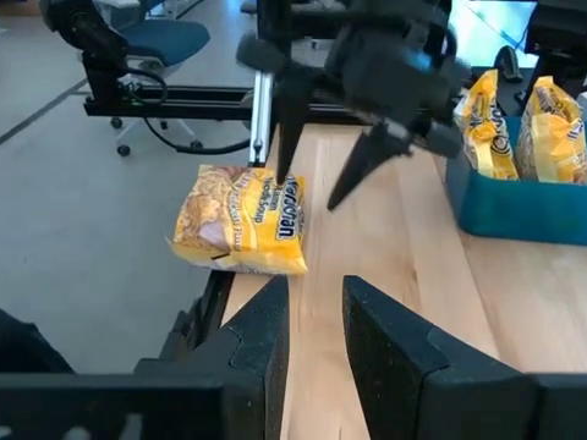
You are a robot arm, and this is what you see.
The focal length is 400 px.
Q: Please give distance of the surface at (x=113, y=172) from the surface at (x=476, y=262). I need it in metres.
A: 1.837 m
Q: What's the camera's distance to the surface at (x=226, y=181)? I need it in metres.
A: 0.341 m
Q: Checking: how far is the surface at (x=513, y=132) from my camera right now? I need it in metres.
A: 0.402 m
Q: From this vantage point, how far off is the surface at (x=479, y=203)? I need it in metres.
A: 0.340 m
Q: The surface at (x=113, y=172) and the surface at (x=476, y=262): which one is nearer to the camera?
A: the surface at (x=476, y=262)
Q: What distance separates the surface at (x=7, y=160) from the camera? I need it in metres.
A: 1.936 m
